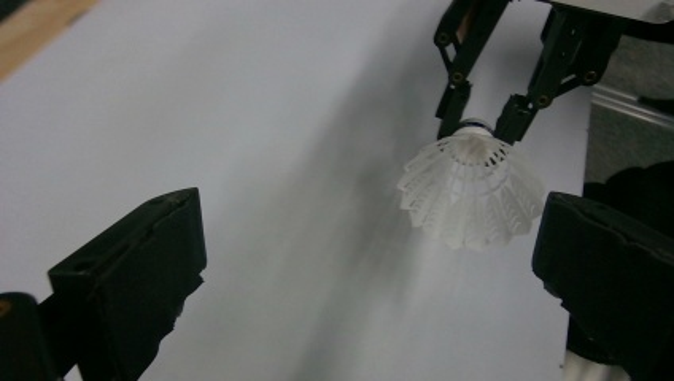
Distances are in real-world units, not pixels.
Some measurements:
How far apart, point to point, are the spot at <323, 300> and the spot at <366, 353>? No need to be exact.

approx. 4 centimeters

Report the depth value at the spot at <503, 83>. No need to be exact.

approx. 33 centimeters

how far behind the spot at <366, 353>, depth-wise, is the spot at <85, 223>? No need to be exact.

approx. 3 centimeters

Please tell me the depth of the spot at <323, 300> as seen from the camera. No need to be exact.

approx. 23 centimeters

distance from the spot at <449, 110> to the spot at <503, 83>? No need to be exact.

approx. 17 centimeters

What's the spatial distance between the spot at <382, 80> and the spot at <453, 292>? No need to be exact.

approx. 20 centimeters

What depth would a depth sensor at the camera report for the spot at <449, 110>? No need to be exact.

approx. 20 centimeters

